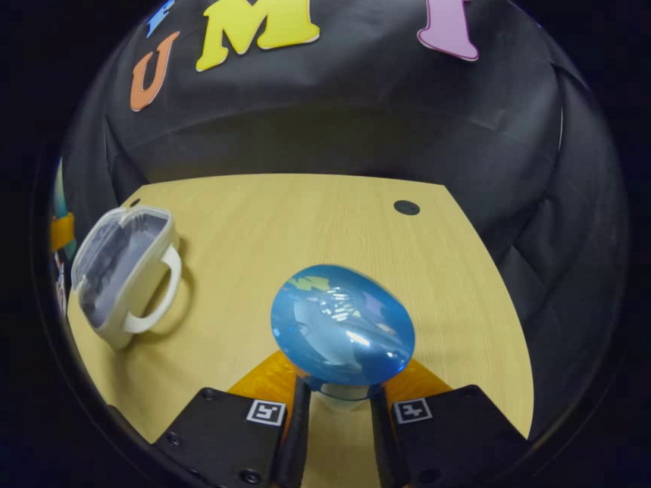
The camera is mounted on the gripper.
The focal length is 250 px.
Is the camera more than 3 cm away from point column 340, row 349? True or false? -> true
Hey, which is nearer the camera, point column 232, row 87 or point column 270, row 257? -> point column 270, row 257
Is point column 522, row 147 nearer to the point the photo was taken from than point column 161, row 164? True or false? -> true
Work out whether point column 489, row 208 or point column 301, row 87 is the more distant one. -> point column 489, row 208
